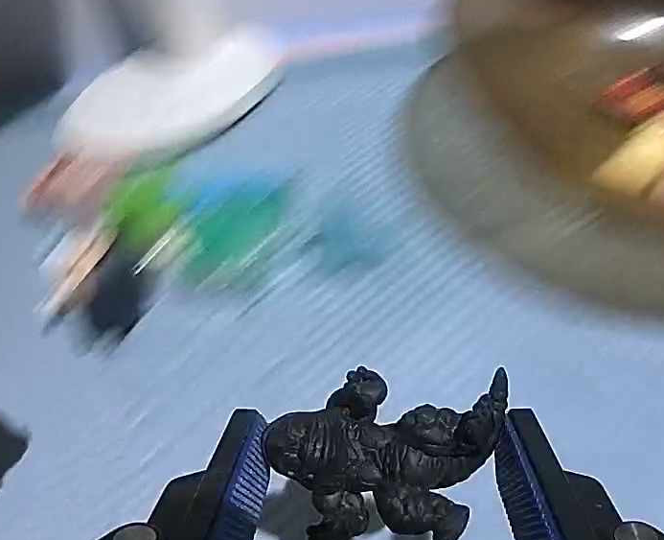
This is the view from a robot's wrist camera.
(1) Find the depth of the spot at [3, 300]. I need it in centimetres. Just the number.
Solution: 28.5
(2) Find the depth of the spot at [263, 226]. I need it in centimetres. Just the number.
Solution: 24.6
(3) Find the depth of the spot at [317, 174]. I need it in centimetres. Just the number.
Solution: 30.2
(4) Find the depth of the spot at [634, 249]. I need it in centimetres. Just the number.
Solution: 23.0
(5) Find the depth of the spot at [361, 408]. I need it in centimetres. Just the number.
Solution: 13.1
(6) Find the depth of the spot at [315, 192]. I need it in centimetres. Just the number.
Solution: 29.3
